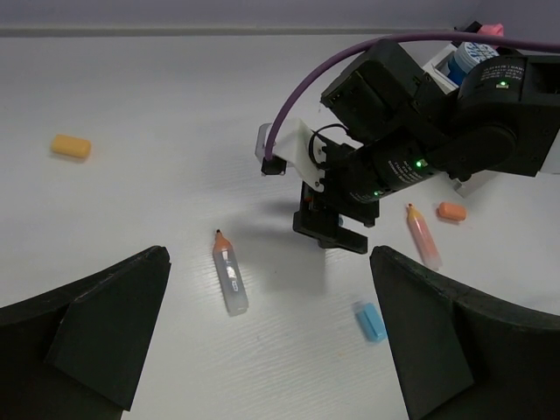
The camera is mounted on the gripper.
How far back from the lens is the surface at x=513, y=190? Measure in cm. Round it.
60
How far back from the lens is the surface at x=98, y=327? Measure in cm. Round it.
10
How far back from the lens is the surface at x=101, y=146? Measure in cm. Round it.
44
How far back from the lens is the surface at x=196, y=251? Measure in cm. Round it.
41
